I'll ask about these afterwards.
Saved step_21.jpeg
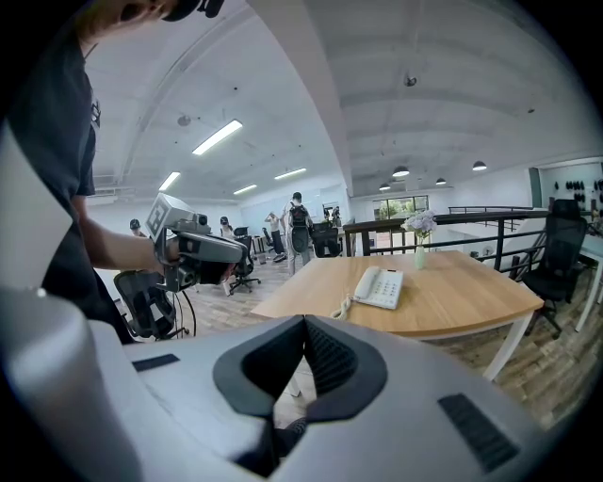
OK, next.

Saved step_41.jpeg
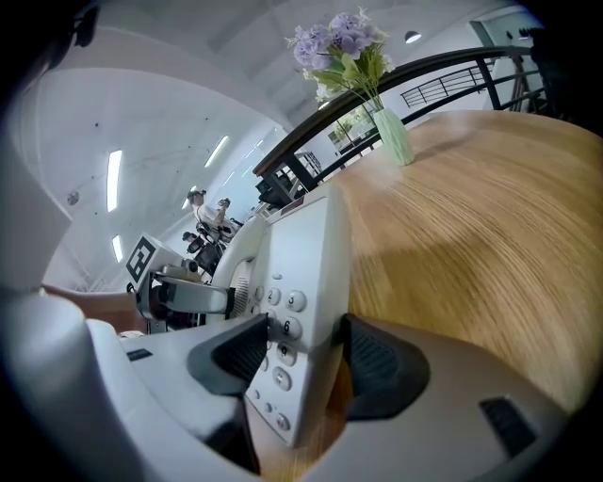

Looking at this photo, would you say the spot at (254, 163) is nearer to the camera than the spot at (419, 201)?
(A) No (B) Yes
A
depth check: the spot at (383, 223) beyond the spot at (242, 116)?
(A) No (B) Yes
A
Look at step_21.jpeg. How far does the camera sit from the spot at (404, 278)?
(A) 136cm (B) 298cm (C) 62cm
C
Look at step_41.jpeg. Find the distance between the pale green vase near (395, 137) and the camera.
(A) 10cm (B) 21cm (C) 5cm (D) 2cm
B
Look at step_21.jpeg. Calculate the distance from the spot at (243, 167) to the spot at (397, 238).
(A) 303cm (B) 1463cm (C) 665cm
C
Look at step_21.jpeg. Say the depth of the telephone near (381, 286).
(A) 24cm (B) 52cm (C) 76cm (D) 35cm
B
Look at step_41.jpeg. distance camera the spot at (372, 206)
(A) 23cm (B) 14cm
A
